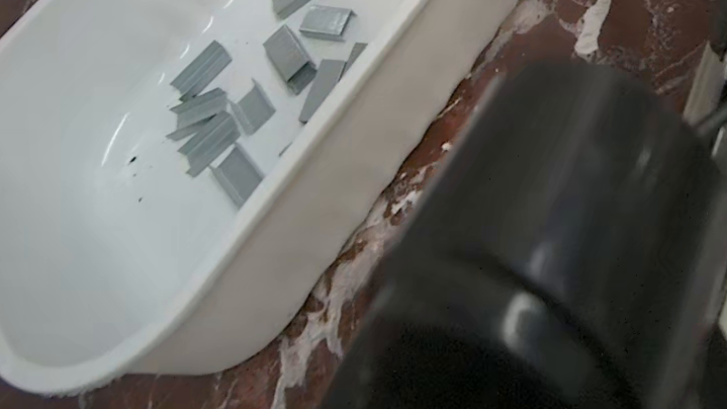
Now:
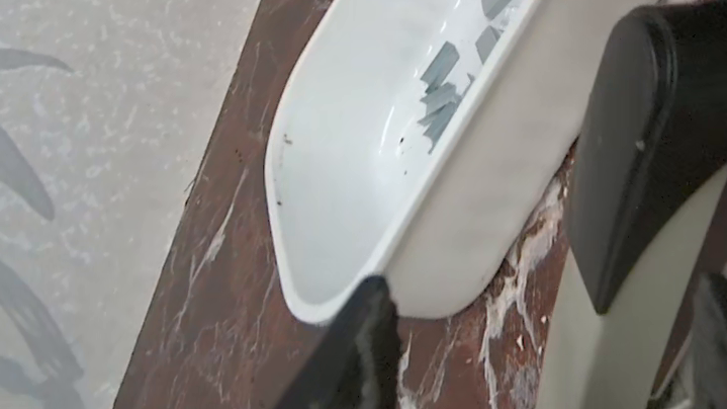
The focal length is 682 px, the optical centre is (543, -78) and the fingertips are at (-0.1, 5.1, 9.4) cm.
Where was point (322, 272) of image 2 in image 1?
[48, 325]
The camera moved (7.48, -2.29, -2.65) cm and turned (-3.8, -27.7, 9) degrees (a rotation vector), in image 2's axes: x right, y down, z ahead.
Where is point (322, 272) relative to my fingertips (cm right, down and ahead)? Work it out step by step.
Match in image 1: (48, 325)
Lens distortion: small
Corrected for the turn = (48, 325) rotated by (3.8, 27.7, -9) degrees = (500, 241)
Shift in x = 500 − 322 = 178 px
Pixels from centre = 500 − 543 = -43 px
Depth = (focal length × move right − pixels from centre × move ahead) / shift = (682 × 7.48 − (-43) × (-2.65)) / 178 = (5101.36 − 113.95) / 178 = 4987.41 / 178 = 28.0 cm
Right of the camera ≈ -9.1 cm
Down from the camera ≈ 13.4 cm
Offset = (right, down, depth) − fingertips = (-9.1, 13.4, 28.0) − (-0.1, 5.1, 9.4) = (-9.0, 8.3, 18.6) cm
Between the fingers? no
